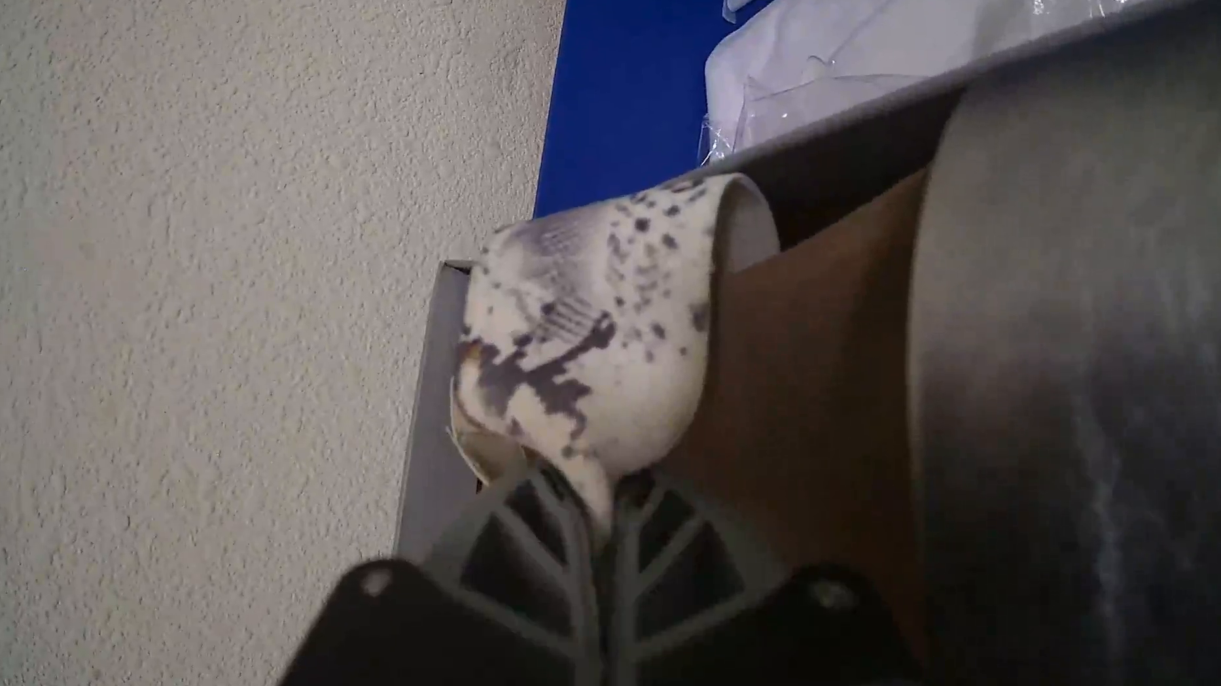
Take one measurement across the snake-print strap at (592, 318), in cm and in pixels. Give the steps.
Physical size ~ 4.6 cm
Edges: (476, 260), (706, 375)
Size in the image = sqrt((706 - 476)**2 + (375 - 260)**2) = 257 px
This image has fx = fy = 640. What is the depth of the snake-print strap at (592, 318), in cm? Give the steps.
Depth = focal length * physical size / size in the image = 640 * 4.6 / 257 = 11.5 cm
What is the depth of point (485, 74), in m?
0.321
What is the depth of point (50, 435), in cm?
19.3
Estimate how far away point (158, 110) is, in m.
0.228
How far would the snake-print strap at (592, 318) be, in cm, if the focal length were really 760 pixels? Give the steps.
Depth = focal length * physical size / size in the image = 760 * 4.6 / 257 = 13.6 cm
